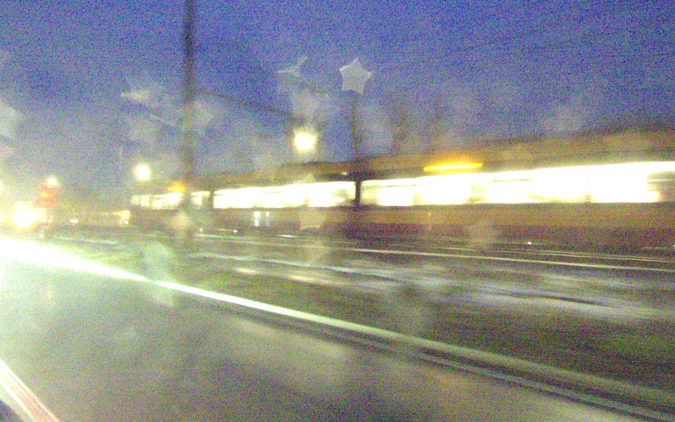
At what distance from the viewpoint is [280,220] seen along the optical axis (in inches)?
821

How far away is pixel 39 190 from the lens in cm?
2147

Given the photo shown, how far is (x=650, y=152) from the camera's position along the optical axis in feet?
37.3

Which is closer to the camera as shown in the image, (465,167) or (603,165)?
(603,165)

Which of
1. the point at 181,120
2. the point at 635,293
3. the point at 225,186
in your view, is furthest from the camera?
the point at 225,186

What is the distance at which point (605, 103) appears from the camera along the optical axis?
11.8 meters

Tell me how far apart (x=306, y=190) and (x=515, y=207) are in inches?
386

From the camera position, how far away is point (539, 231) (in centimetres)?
1309

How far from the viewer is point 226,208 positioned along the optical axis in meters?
24.2

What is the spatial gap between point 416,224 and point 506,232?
11.0 feet

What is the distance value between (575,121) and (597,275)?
249 inches

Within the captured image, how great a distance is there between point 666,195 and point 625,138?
1.81 meters

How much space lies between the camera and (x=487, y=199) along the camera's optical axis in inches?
558

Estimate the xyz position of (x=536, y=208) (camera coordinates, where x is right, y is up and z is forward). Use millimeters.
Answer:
(6196, 70, 13146)

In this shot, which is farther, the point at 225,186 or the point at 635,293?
the point at 225,186

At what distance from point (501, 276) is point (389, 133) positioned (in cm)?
5722

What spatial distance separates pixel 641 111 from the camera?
37.6ft

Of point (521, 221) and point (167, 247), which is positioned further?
point (167, 247)

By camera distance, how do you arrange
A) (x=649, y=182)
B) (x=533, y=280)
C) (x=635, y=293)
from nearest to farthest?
(x=635, y=293)
(x=533, y=280)
(x=649, y=182)

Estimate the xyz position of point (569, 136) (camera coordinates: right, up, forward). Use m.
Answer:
(7.05, 2.19, 12.79)

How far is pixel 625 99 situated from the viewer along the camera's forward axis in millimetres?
11720

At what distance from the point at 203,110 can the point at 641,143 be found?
42.0 feet

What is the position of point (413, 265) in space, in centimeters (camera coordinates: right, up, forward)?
(181, -126, 1010)
